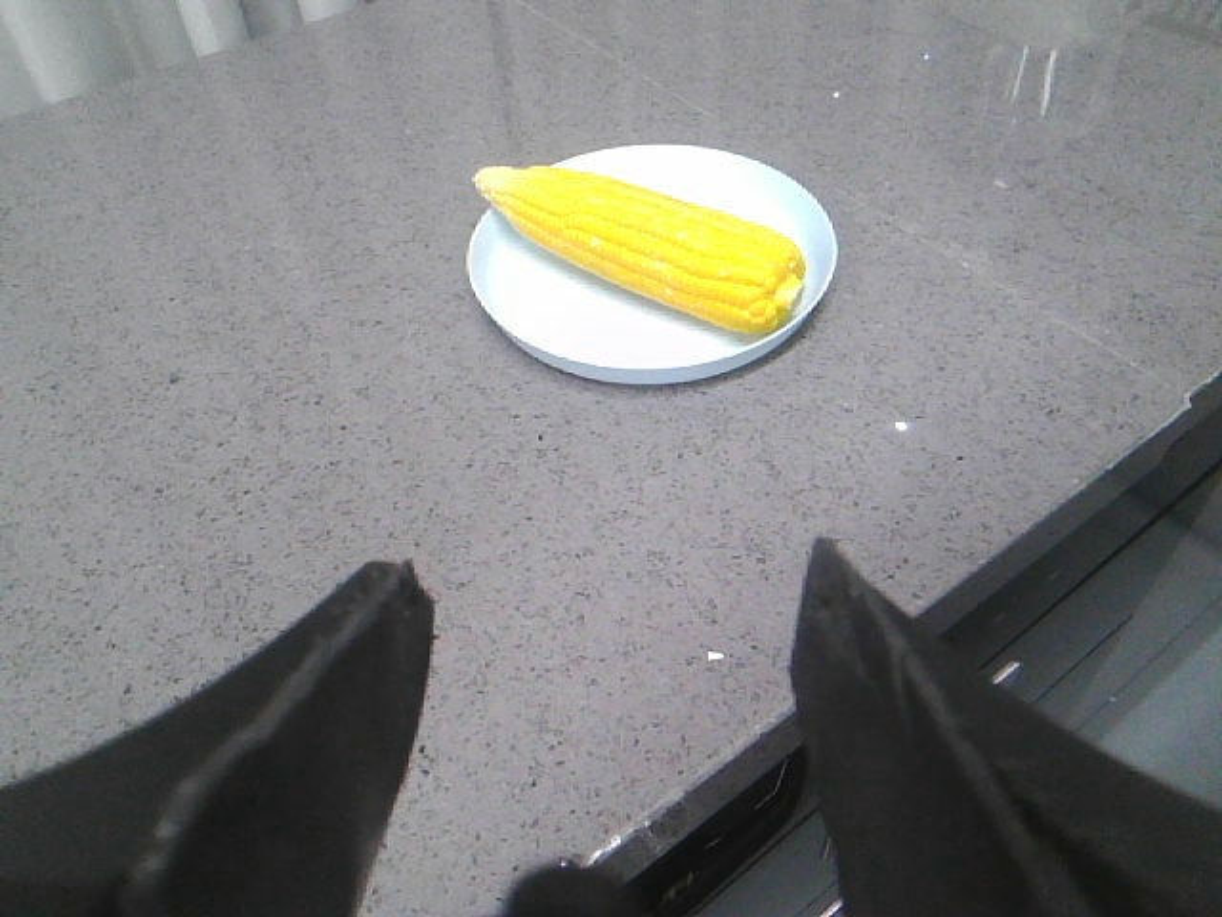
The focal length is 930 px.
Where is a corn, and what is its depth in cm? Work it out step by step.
Pixel: (697, 258)
Endpoints: (620, 286), (651, 191)
Apparent span = √((651 - 620)² + (286 - 191)²) = 100 px
Actual span ≈ 4.6 cm
Depth = focal length · actual span / apparent span = 930 · 4.6 / 100 = 42.8 cm
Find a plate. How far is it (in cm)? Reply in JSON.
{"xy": [592, 329], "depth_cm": 45.0}
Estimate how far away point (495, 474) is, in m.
0.395
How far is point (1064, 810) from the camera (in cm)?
6.8
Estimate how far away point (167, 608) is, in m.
0.358
